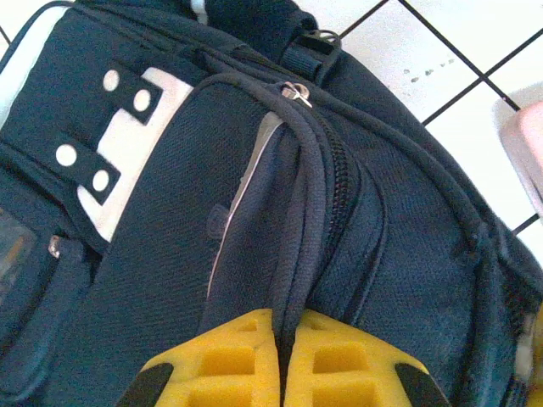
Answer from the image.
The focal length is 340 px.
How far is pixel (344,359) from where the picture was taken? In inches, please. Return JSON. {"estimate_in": 2.8}
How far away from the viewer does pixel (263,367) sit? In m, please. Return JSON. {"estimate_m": 0.063}
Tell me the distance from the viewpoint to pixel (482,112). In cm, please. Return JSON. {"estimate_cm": 24.8}
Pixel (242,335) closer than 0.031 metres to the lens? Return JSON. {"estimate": false}
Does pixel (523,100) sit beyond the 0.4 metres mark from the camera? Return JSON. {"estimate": false}
